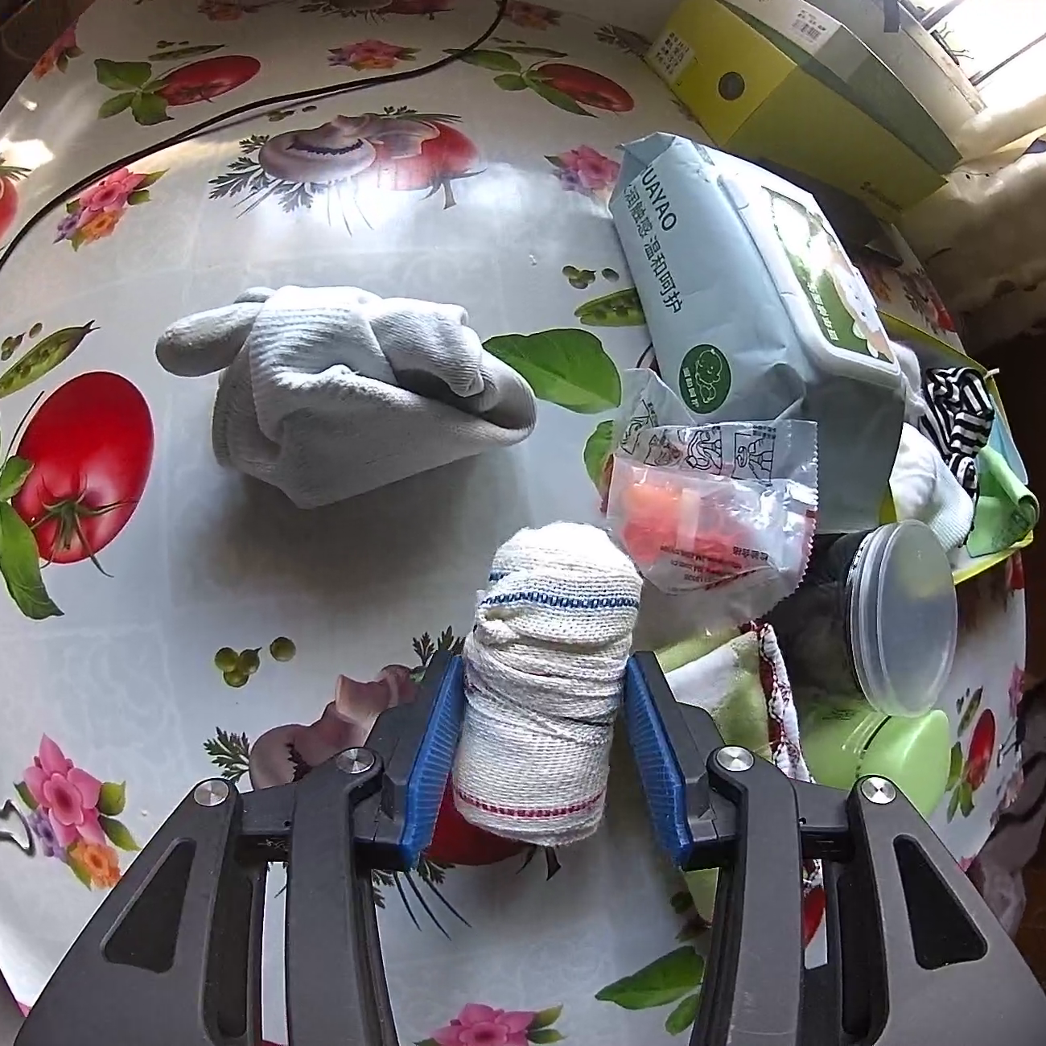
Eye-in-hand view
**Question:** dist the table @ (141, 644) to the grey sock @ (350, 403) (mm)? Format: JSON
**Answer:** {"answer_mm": 101}

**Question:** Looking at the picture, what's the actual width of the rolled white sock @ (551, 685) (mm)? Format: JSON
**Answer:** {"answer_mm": 37}

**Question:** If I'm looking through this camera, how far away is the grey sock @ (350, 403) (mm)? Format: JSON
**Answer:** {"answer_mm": 102}

